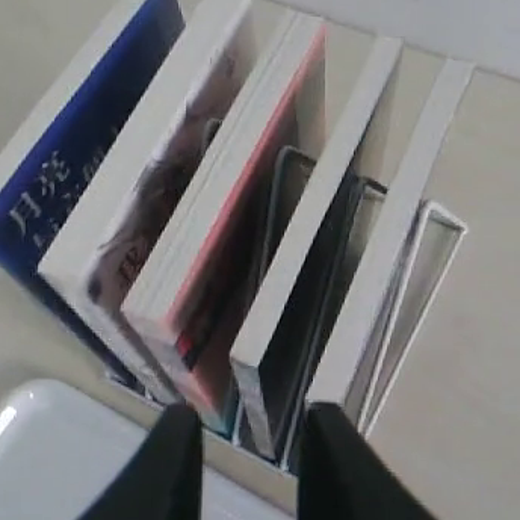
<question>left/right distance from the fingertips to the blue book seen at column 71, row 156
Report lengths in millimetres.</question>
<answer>69 to the left</answer>
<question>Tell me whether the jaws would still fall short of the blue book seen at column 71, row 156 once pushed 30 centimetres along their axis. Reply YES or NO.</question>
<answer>NO</answer>
